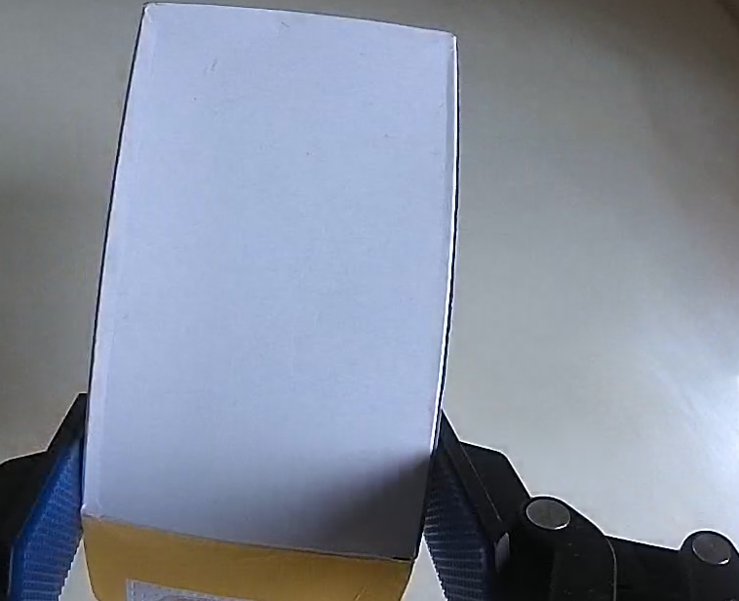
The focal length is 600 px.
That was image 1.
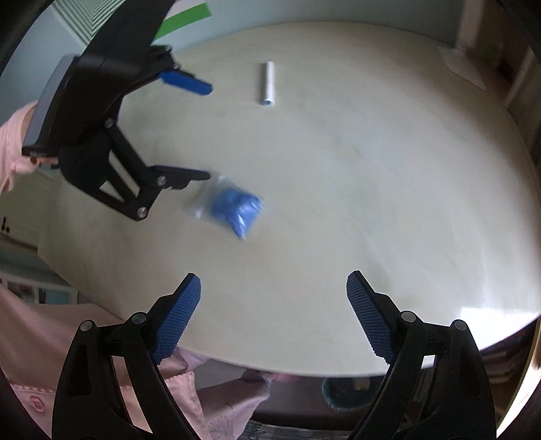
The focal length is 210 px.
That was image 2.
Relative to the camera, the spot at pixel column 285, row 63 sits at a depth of 0.265 m.
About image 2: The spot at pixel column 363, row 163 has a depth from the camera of 0.195 m.
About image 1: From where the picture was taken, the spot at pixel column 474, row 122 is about 0.220 m away.
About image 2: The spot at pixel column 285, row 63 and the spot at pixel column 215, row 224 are 0.276 m apart.
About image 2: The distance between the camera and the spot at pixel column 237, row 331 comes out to 0.176 m.
